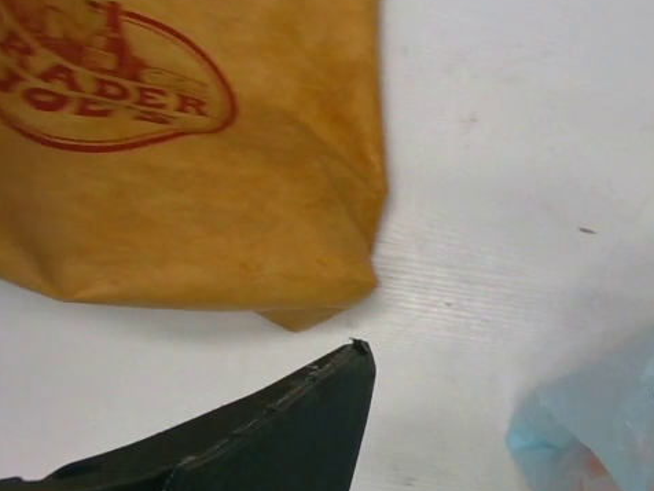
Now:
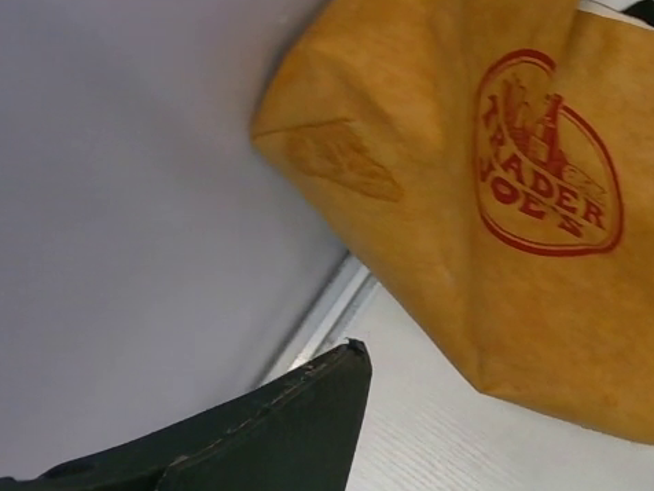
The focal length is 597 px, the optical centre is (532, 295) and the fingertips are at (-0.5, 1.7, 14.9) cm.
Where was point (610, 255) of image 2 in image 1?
[216, 134]
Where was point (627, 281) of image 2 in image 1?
[239, 151]
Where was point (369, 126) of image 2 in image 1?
out of view
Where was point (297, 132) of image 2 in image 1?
out of view
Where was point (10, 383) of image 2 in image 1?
out of view
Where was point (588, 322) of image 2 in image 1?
[196, 199]
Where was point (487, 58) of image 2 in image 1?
out of view
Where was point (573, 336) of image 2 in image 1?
[179, 216]
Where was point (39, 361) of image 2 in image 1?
out of view
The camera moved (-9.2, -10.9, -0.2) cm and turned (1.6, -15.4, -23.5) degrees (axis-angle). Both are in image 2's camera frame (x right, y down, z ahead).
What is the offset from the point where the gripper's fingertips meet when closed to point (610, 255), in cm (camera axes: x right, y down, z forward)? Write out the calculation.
Same point in image 1: (216, 134)
Lens distortion: small
Without the rotation = (216, 134) rotated by (-1.6, 15.4, 23.5) degrees = (474, 92)
Shift in y = 92 − 255 = -163 px
Pixels from centre = 92 − 295 = -203 px
Depth = (focal length × move down − pixels from centre × move ahead) ÷ shift = (597 × (-10.9) − (-203) × (-0.2)) ÷ (-163) = (-6507.3 − 40.6) ÷ (-163) = -6547.9 ÷ (-163) = 40.2 cm
Right of the camera = (x − centre x) × depth ÷ focal length = (610 − 532) × 40.2 ÷ 597 = 5.3 cm
Down from the camera = (y − centre y) × depth ÷ focal length = (255 − 295) × 40.2 ÷ 597 = -2.7 cm
Offset = (right, down, depth) − fingertips = (5.3, -2.7, 40.2) − (-0.5, 1.7, 14.9) = (5.8, -4.4, 25.3) cm
Between the fingers? no
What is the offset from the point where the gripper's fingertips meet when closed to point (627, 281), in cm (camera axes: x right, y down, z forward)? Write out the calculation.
Same point in image 1: (239, 151)
Lens distortion: small
Without the rotation = (239, 151) rotated by (-1.6, 15.4, 23.5) degrees = (486, 113)
Shift in y = 113 − 281 = -168 px
Pixels from centre = 113 − 295 = -182 px
Depth = (focal length × move down − pixels from centre × move ahead) ÷ shift = (597 × (-10.9) − (-182) × (-0.2)) ÷ (-168) = (-6507.3 − 36.4) ÷ (-168) = -6543.7 ÷ (-168) = 39.0 cm
Right of the camera = (x − centre x) × depth ÷ focal length = (627 − 532) × 39.0 ÷ 597 = 6.2 cm
Down from the camera = (y − centre y) × depth ÷ focal length = (281 − 295) × 39.0 ÷ 597 = -0.9 cm
Offset = (right, down, depth) − fingertips = (6.2, -0.9, 39.0) − (-0.5, 1.7, 14.9) = (6.7, -2.6, 24.1) cm
Between the fingers? no
